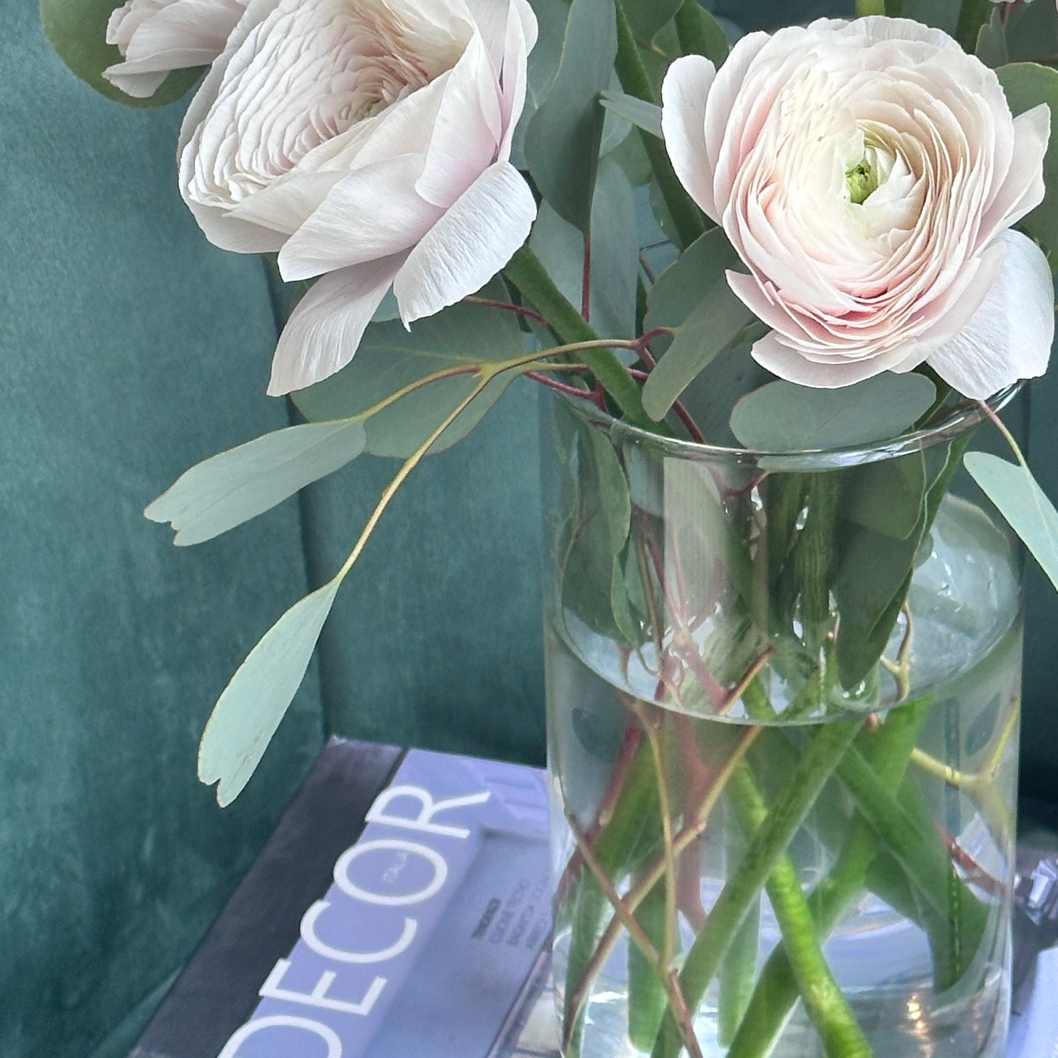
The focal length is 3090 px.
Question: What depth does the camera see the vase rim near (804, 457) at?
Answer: About 71.7 centimetres

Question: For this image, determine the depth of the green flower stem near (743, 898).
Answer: About 78.5 centimetres

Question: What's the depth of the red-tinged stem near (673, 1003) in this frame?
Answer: About 80.7 centimetres

